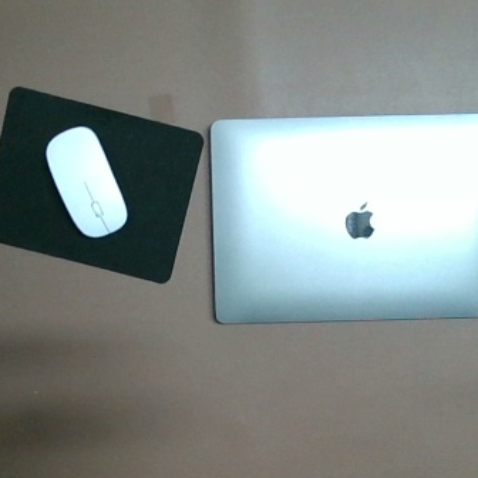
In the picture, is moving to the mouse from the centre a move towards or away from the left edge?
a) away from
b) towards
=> b)
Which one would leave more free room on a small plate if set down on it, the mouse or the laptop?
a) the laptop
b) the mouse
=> b)
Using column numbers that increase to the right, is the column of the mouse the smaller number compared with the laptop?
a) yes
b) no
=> a)
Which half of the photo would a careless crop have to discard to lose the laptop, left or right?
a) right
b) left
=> a)
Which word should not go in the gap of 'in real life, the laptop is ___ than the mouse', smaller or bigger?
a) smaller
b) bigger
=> a)
